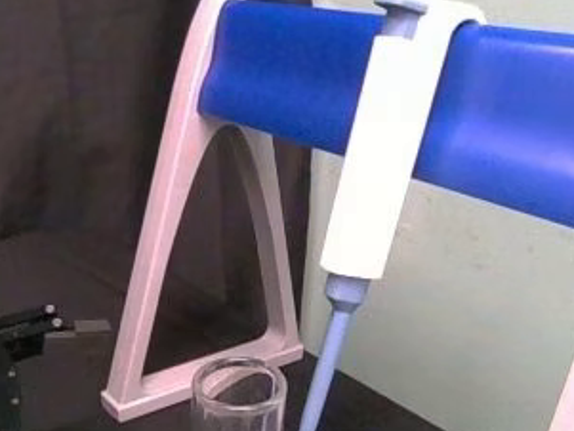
camera depth of point column 109, row 115 = 79.4 cm
camera depth of point column 525, row 142 = 31.0 cm
camera depth of point column 233, row 178 = 91.0 cm
